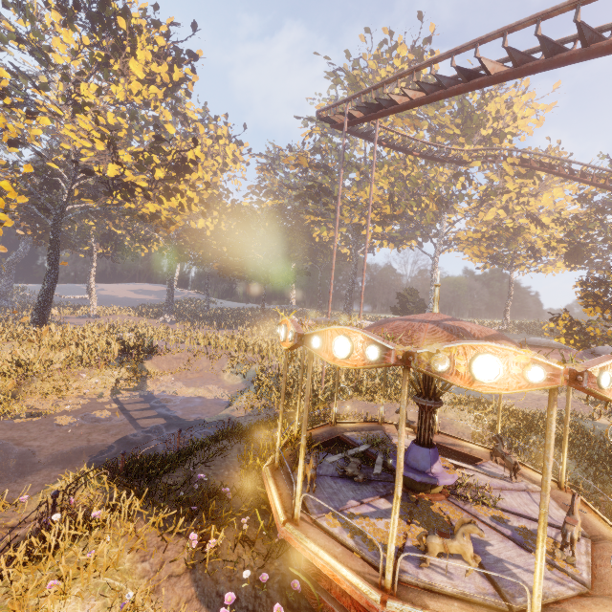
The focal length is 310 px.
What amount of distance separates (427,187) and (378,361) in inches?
1575

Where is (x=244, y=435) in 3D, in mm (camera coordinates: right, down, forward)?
(-2220, 4664, 11016)

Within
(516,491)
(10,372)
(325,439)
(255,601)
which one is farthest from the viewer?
(10,372)

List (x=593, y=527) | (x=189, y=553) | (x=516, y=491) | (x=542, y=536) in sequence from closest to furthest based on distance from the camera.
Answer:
(x=542, y=536)
(x=189, y=553)
(x=593, y=527)
(x=516, y=491)

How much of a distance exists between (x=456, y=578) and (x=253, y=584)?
11.8ft

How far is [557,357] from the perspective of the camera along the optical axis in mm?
7582

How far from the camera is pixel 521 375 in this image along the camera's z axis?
13.0 ft

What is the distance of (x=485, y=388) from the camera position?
4059 mm

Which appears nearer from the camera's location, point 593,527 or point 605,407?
point 605,407

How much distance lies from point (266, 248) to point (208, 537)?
40400 mm

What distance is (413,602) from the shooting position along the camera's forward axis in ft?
14.4

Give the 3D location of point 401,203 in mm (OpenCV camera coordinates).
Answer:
(11437, -12356, 36781)

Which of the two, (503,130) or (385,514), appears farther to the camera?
(503,130)

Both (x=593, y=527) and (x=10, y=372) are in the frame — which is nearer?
(x=593, y=527)

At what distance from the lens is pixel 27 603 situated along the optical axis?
4828 mm

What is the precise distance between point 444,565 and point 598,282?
19.2 m

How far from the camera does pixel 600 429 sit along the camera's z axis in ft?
44.5

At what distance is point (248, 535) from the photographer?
22.4 feet

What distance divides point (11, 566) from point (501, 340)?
33.6 feet

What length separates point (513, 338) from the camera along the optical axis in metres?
37.6

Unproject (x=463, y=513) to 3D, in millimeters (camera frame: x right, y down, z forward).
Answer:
(3472, 4569, 6754)

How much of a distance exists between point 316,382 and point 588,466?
11968 mm

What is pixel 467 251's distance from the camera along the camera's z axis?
4022cm
